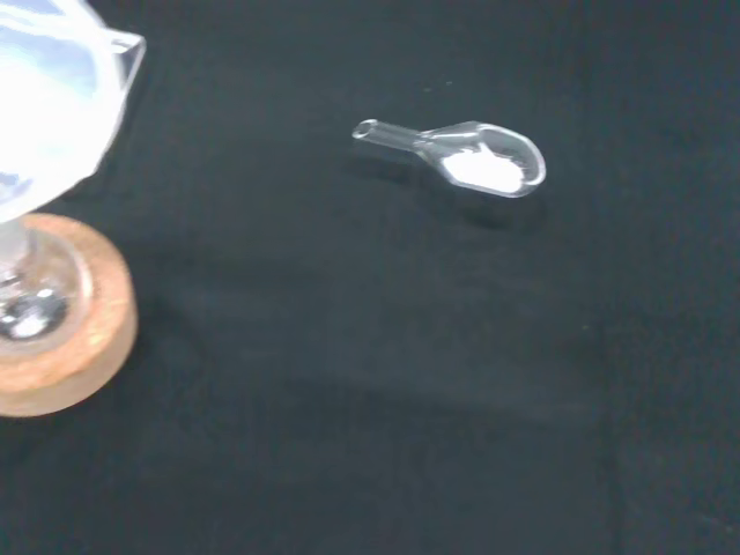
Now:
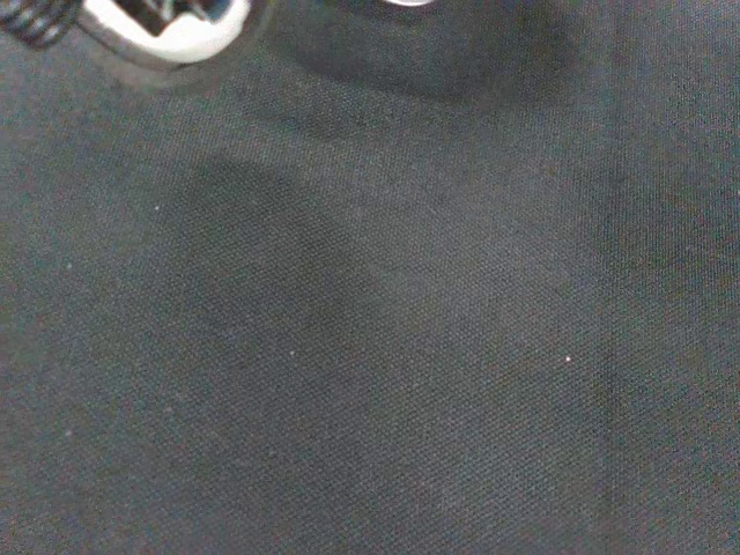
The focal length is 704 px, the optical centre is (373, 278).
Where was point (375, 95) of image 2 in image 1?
[506, 225]
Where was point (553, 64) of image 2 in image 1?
[571, 211]
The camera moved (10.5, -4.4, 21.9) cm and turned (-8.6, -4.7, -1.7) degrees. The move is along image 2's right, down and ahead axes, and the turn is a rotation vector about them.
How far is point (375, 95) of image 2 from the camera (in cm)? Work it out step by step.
In image 1: (506, 225)
Lens distortion: small
Corrected for the turn = (506, 225) rotated by (8.6, 4.7, 1.7) degrees = (574, 120)
Shift in x = 574 − 375 = 199 px
Pixels from centre = 574 − 373 = 201 px
Depth = (focal length × move right − pixels from centre × move ahead) ÷ shift = (704 × 10.5 − 201 × 21.9) ÷ 199 = (7392 − 4401.9) ÷ 199 = 2990.1 ÷ 199 = 15.0 cm
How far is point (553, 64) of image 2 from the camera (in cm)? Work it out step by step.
In image 1: (571, 211)
Lens distortion: small
Corrected for the turn = (571, 211) rotated by (8.6, 4.7, 1.7) degrees = (645, 106)
Shift in x = 645 − 553 = 92 px
Pixels from centre = 645 − 373 = 272 px
Depth = (focal length × move right − pixels from centre × move ahead) ÷ shift = (704 × 10.5 − 272 × 21.9) ÷ 92 = (7392 − 5956.8) ÷ 92 = 1435.2 ÷ 92 = 15.6 cm
